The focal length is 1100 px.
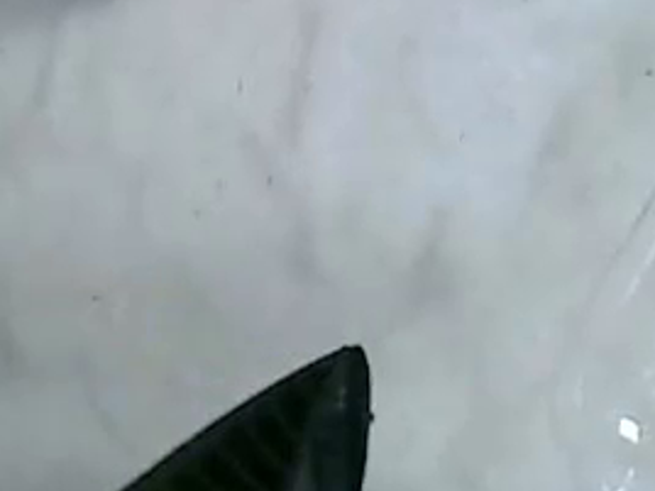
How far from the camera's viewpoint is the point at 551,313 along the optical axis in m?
0.203

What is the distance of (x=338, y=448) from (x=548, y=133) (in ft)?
0.350

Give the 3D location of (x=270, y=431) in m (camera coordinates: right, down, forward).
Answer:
(-0.006, 0.021, 0.125)

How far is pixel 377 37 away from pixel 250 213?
4.6 centimetres

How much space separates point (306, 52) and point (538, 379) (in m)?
0.077

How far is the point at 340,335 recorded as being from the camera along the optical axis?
0.642 ft

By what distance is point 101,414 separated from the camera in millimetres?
185

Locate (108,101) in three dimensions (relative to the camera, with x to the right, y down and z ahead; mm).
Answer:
(-39, -26, 205)

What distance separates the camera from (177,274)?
195 millimetres

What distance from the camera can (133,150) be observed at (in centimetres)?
20.2

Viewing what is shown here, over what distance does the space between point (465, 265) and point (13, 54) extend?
0.294 feet

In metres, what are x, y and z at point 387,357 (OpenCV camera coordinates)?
(0.011, 0.020, 0.196)

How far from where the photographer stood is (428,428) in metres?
0.192

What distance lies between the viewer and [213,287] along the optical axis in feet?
0.641

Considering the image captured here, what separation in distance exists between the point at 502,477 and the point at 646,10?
10.6cm

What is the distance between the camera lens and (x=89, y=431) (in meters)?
0.184

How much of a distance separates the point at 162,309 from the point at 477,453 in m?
0.060

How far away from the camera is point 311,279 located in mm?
199
